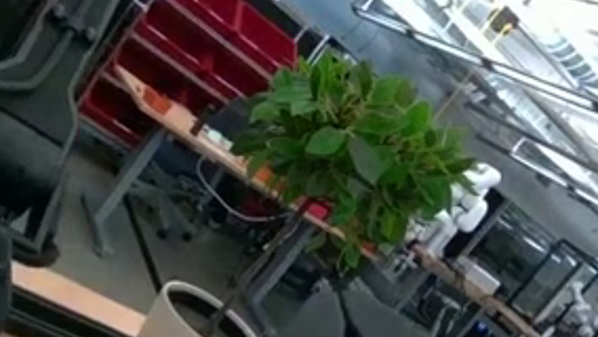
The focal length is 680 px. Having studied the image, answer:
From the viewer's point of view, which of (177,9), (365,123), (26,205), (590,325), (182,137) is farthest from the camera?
(590,325)

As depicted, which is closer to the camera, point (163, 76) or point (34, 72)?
point (34, 72)

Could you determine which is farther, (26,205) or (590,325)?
(590,325)

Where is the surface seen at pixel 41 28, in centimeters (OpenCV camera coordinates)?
(-14.7, -7.9, 38.4)

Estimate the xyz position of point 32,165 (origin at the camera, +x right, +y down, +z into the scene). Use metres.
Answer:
(-0.137, -0.002, 0.344)

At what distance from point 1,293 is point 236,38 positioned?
3.571 m

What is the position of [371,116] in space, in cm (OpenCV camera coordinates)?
(5.7, -4.1, 55.5)

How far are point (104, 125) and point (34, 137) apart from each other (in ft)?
11.121

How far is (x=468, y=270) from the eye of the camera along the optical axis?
12.187ft

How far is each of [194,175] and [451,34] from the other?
8.193ft

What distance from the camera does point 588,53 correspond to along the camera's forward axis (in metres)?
5.436

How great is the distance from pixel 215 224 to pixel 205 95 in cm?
96.5

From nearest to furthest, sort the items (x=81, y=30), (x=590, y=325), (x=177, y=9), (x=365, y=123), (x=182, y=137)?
(x=81, y=30), (x=365, y=123), (x=182, y=137), (x=177, y=9), (x=590, y=325)

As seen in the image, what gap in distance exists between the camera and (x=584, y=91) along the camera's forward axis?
5.503m

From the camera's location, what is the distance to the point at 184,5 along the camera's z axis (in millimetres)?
3695

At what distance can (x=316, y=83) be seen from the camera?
550mm

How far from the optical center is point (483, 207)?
350.7 cm

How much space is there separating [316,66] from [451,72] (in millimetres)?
5234

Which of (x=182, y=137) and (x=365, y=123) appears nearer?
(x=365, y=123)

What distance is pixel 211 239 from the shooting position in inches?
174.99

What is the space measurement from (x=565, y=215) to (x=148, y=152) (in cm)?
359.2

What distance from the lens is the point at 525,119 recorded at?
554.1 centimetres

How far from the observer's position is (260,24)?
3.845 meters
